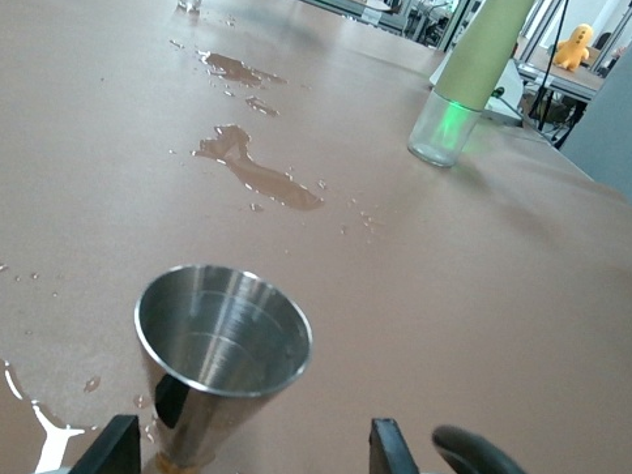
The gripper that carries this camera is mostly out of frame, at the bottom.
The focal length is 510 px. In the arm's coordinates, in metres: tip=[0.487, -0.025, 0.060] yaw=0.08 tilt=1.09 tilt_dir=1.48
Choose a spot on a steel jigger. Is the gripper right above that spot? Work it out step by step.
Steel jigger: at (223, 334)
Spot straight below the gripper: (254, 453)
Error right in the image ≈ -0.020 m
Error up in the image ≈ 0.017 m
Image right, in the arm's axes = (cos(yaw), sin(yaw)) = (cos(0.08), sin(0.08)) = (0.997, 0.080)
Image up, in the arm's axes = (-sin(yaw), cos(yaw)) = (-0.080, 0.997)
Move = error right × image right + error up × image up = -0.020 × (0.997, 0.080) + 0.017 × (-0.080, 0.997) = (-0.021, 0.015) m
New position = tip + move = (0.487, -0.025) + (-0.021, 0.015) = (0.466, -0.010) m
Length of the move = √((-0.021)² + 0.015²) = 0.026 m
Lined up (within 0.02 m)? 0.026 ≥ 0.02, so no
